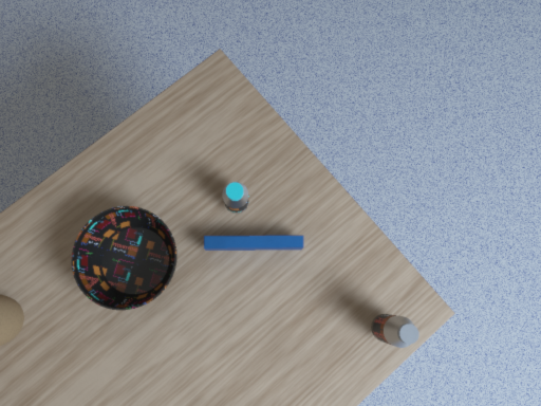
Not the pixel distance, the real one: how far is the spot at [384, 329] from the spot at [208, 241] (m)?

0.33

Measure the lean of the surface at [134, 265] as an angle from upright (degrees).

90

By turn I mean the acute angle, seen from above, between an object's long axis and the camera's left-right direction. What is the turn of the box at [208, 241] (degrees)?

1

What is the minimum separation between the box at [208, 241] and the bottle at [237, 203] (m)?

0.05

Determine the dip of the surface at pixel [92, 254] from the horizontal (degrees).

68

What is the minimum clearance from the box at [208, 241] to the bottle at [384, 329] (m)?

0.18

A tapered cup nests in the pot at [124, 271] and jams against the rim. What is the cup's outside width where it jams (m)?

0.17

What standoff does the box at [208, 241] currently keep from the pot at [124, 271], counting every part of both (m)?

0.05

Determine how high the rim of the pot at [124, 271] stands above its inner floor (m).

0.08

